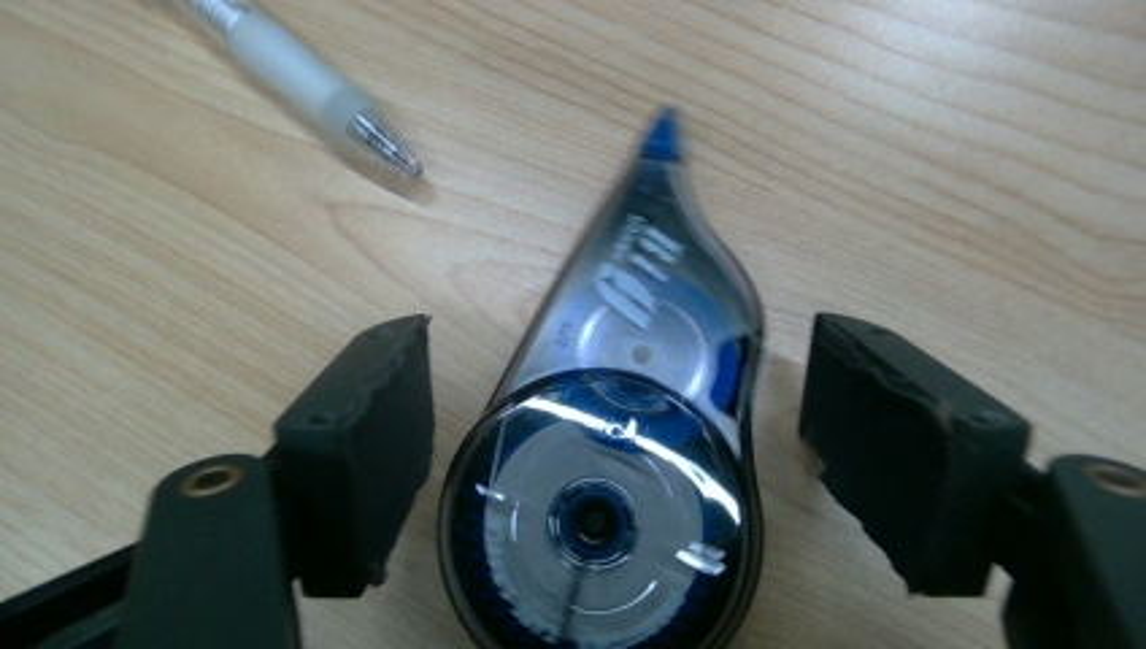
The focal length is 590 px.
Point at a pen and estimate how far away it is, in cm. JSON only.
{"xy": [263, 47], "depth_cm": 12.7}
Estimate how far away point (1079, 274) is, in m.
0.113
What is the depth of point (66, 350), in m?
0.116
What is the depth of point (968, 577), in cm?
6.5
